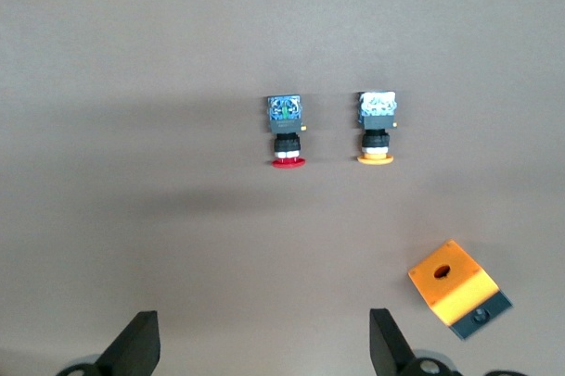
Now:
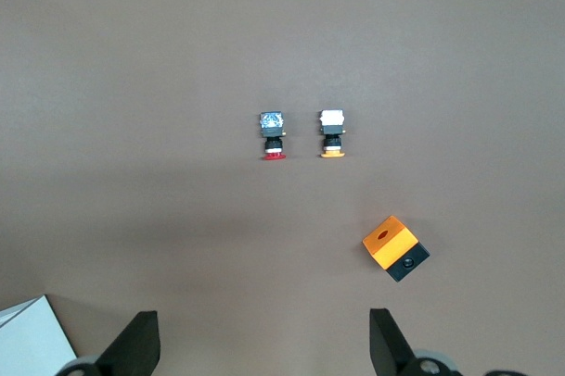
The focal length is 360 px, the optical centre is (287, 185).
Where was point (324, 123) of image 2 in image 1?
[365, 113]
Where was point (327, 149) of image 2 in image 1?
[368, 152]
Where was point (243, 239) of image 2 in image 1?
[243, 273]
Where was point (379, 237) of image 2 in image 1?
[437, 275]
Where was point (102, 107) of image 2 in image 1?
[22, 88]
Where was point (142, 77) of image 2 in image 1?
[79, 39]
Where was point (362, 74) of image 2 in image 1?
[424, 34]
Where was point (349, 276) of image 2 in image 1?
hidden
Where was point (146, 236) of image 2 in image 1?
[106, 270]
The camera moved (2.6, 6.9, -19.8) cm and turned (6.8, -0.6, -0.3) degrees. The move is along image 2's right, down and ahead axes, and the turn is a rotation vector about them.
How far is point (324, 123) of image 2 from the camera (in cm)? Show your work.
In image 1: (365, 113)
Lens distortion: small
Corrected for the turn = (365, 113) rotated by (-6.8, 0.6, 0.3) degrees = (368, 157)
Disparity in x = 368 - 324 = 44 px
Pixels from centre = 368 - 287 = 81 px
Depth = (focal length × move right - pixels from centre × move ahead) / disparity = (360 × 2.6 - 81 × (-19.8)) / 44 = (936 - (-1603.8)) / 44 = 2539.8 / 44 = 57.7 cm
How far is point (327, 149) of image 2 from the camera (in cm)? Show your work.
In image 1: (368, 152)
Lens distortion: small
Corrected for the turn = (368, 152) rotated by (-6.8, 0.6, 0.3) degrees = (372, 195)
Disparity in y = 195 - 149 = 46 px
Pixels from centre = 195 - 185 = 10 px
Depth = (focal length × move down - pixels from centre × move ahead) / disparity = (360 × 6.9 - 10 × (-19.8)) / 46 = (2484 - (-198)) / 46 = 2682 / 46 = 58.3 cm
